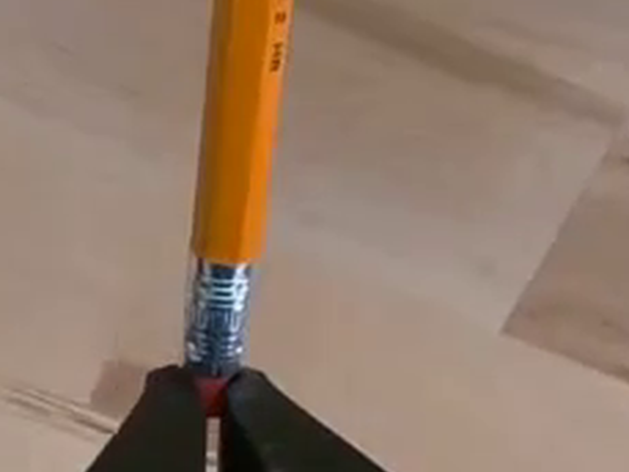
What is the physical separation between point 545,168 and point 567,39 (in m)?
0.02

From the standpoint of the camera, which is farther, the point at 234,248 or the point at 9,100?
the point at 9,100

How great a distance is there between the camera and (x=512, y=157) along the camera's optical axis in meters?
0.16

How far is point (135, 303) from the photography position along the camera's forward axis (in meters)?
0.16

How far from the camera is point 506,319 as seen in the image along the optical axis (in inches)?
6.59

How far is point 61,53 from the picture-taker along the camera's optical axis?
0.462 ft

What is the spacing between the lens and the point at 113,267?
15.5 cm

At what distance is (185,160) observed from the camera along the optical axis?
150mm

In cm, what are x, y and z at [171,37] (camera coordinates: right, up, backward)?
(-2.3, 3.2, -14.2)

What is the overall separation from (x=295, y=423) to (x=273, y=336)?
75 mm

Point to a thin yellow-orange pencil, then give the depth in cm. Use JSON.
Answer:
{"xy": [256, 42], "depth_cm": 9.4}

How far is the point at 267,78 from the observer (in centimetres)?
9.6

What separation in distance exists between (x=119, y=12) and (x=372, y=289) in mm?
65

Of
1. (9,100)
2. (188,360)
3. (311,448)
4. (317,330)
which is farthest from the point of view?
(317,330)

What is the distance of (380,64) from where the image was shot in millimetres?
148

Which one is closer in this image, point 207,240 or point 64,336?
point 207,240

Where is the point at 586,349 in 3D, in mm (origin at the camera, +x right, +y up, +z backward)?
(47, -21, -171)

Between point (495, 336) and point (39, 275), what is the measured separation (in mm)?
82
